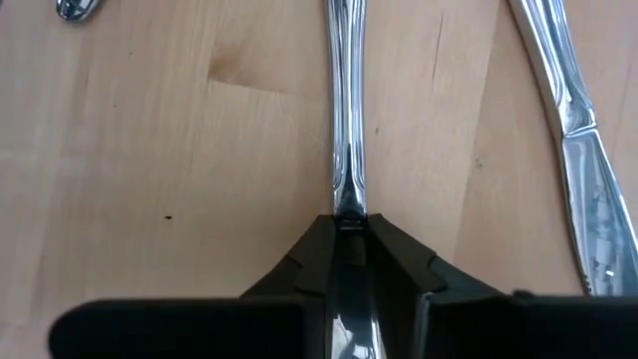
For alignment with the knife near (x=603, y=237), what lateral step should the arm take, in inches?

right 3.2 in

